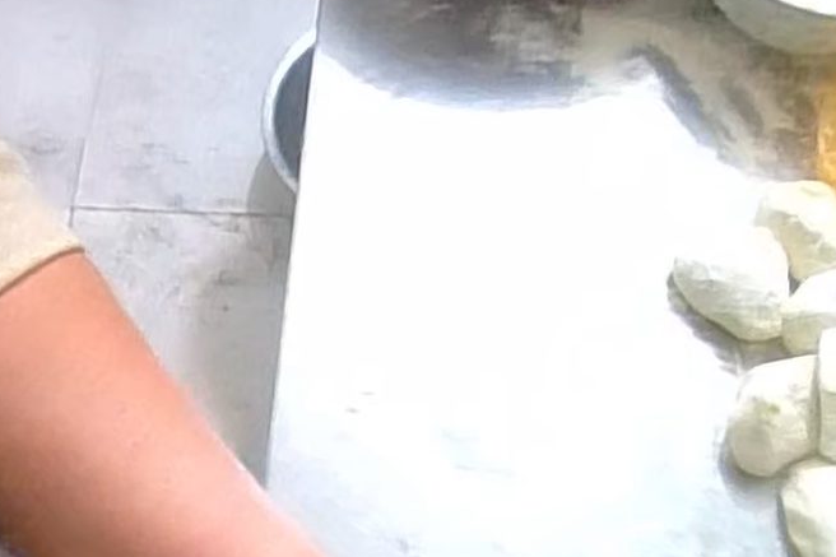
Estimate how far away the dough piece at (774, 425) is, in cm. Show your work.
Edges: (768, 362), (768, 480)
Actual span: about 5.3 cm
Apparent span = 480 - 362 = 118 px
Focal length: about 1000 px
Distance from the camera = focal length * actual span / apparent span = 1000 * 5.3 / 118 = 44.9 cm
